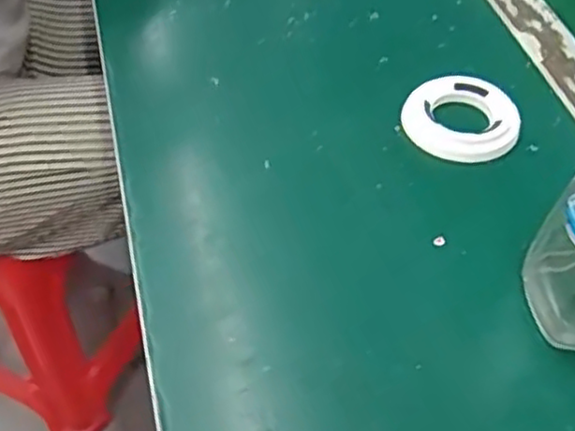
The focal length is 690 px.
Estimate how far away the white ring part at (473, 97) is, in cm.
45.0
